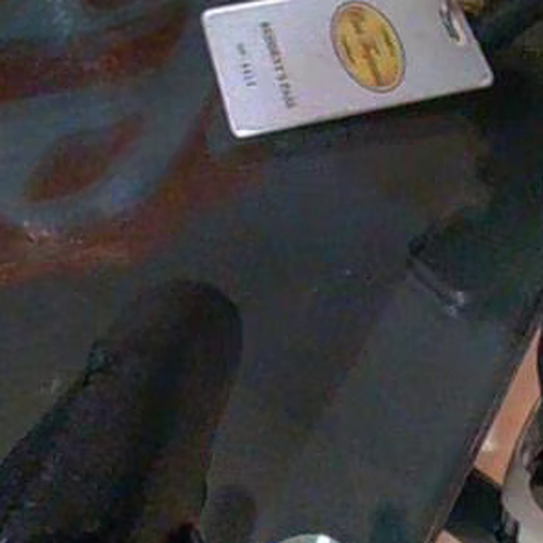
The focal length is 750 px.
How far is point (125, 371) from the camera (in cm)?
7.4
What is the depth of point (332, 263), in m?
0.225
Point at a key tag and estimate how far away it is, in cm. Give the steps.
Pixel: (364, 46)
Endpoints: (217, 75), (466, 24)
Apparent size = √((466 − 217)² + (75 − 24)²) = 254 px
Real size ≈ 8.6 cm
Depth = focal length × real size / apparent size = 750 × 8.6 / 254 = 25.4 cm
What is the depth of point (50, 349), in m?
0.205
